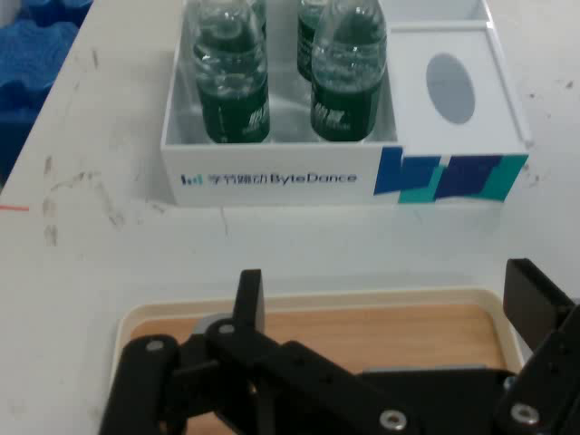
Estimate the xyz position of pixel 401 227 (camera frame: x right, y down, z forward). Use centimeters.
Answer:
(9.6, 1.0, 47.4)

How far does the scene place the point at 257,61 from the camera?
0.423 meters

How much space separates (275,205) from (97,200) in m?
0.159

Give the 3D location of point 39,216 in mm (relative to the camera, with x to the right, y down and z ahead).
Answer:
(-219, -1, 482)

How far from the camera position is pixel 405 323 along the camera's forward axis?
1.378 feet

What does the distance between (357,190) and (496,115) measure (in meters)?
0.130

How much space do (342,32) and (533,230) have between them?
9.24 inches

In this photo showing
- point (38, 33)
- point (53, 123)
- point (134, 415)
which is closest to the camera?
point (134, 415)

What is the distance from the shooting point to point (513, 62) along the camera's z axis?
0.600 metres

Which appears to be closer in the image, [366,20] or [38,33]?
[366,20]

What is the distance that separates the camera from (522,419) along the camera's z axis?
0.304 feet

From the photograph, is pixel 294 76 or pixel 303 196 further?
pixel 294 76

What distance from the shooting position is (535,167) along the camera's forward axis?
0.514 meters

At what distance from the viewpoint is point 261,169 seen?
0.442 meters

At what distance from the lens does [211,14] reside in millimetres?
391

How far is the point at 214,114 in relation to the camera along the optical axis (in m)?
0.454

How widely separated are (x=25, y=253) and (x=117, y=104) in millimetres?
184

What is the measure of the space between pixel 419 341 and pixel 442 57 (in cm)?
25.7

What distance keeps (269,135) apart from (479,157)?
0.606 feet

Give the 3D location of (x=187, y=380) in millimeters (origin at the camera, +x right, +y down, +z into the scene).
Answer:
(-24, 37, 125)

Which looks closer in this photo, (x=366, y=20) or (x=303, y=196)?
(x=366, y=20)

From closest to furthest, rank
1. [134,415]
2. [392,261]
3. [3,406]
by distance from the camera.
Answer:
[134,415] < [3,406] < [392,261]

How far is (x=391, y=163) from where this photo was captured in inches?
17.38
